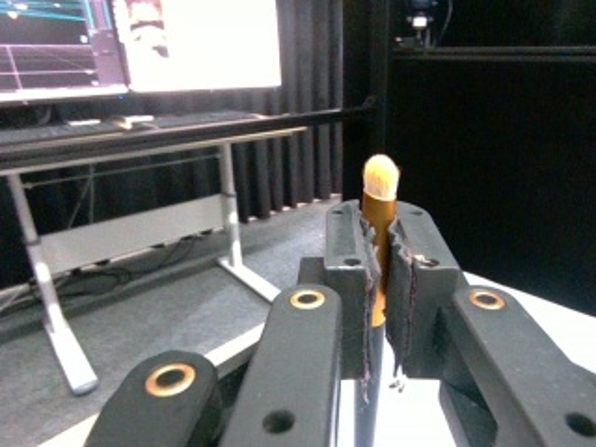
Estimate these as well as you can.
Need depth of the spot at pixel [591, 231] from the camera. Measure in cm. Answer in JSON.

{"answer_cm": 108.3}

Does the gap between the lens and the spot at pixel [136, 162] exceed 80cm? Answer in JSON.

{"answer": true}

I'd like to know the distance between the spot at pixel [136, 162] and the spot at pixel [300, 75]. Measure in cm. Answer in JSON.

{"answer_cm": 110.4}

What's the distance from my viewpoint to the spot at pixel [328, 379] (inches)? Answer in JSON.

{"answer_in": 2.1}

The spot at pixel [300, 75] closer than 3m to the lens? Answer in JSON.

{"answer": true}

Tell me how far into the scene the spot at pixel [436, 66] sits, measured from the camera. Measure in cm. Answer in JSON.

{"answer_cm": 131.5}

